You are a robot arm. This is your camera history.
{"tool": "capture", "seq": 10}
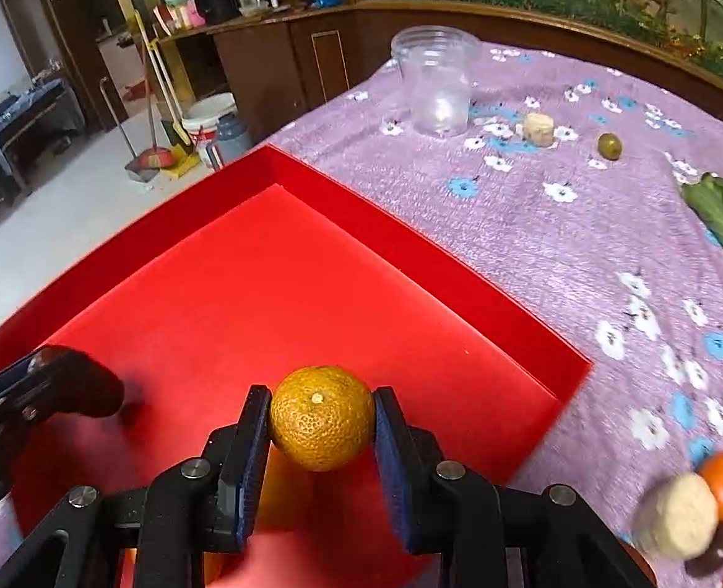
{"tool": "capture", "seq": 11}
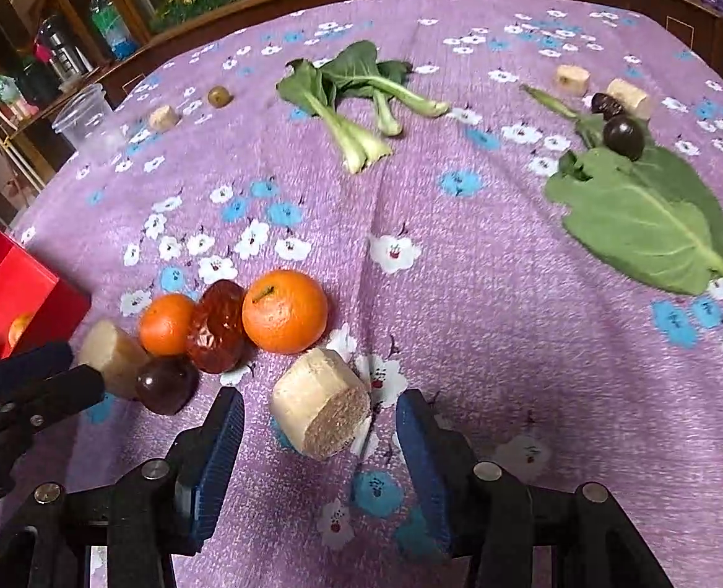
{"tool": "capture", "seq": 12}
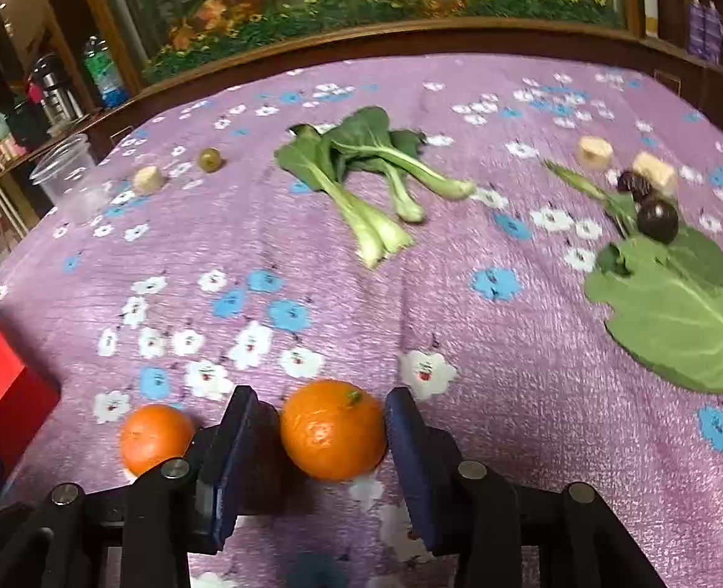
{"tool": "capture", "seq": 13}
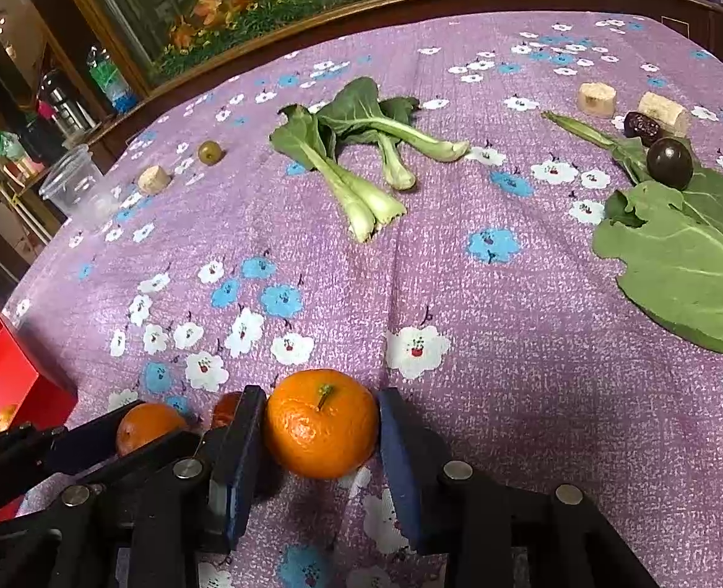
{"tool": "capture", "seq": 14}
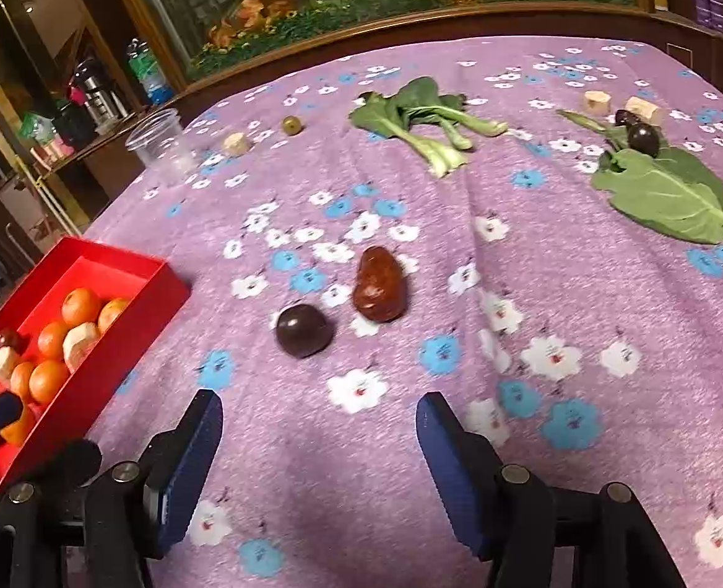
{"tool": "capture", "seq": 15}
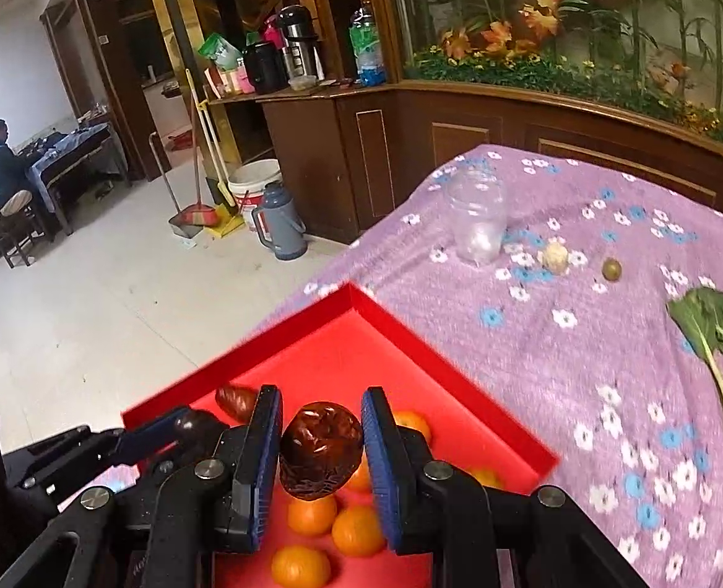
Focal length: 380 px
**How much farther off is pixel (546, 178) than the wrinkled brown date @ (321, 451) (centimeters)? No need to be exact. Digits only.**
42

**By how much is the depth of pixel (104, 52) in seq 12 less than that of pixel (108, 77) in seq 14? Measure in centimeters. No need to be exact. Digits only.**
37

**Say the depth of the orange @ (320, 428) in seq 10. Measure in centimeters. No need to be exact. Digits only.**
10

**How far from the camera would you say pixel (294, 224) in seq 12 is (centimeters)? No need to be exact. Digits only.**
23

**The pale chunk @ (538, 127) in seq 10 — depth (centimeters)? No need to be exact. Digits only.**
28

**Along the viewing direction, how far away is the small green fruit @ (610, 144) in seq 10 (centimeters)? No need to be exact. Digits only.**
27

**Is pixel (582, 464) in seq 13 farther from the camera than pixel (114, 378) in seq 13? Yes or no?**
no

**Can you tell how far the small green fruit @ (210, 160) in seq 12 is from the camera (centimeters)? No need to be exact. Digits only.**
32

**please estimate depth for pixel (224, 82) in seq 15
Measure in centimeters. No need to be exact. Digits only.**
159

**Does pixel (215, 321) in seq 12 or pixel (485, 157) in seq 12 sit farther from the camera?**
pixel (485, 157) in seq 12

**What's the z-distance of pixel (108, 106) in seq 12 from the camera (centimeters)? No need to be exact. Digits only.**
110

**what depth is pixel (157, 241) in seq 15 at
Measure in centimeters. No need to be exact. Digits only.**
216

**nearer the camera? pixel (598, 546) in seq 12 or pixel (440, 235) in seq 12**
pixel (598, 546) in seq 12

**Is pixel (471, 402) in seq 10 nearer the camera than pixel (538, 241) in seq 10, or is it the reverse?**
pixel (471, 402) in seq 10

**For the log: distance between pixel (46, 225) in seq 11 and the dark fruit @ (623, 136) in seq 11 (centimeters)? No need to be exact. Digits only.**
53

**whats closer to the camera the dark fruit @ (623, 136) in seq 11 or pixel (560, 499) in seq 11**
pixel (560, 499) in seq 11

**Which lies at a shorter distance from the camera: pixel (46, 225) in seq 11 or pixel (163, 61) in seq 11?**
pixel (46, 225) in seq 11

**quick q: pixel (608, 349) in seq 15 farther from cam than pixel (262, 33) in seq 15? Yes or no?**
no

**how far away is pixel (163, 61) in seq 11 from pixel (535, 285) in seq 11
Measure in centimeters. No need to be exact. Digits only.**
153

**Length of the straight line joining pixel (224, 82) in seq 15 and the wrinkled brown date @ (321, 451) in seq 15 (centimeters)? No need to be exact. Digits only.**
196

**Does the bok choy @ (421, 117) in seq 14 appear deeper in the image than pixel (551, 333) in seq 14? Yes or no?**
yes

